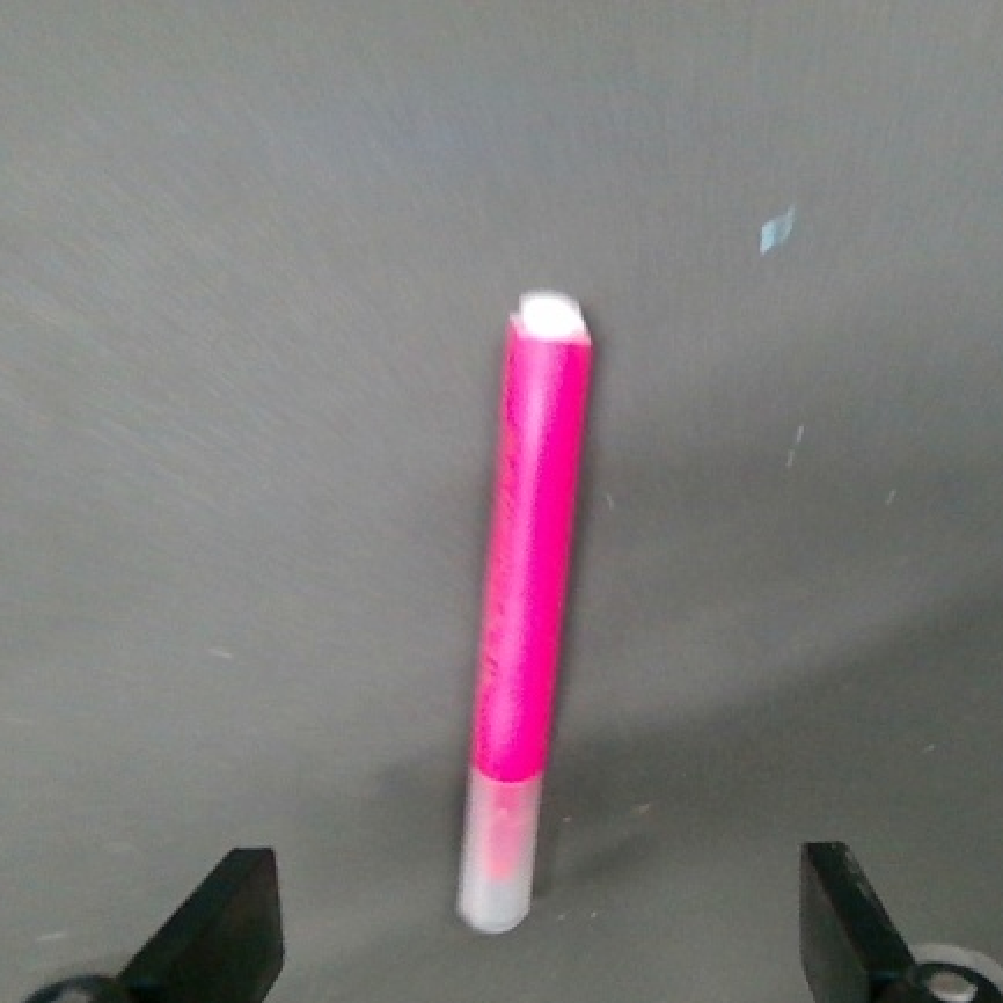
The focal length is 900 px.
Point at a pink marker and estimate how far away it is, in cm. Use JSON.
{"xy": [550, 348], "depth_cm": 17.6}
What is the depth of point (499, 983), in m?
0.217
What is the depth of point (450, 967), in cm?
21.5
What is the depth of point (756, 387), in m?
0.194
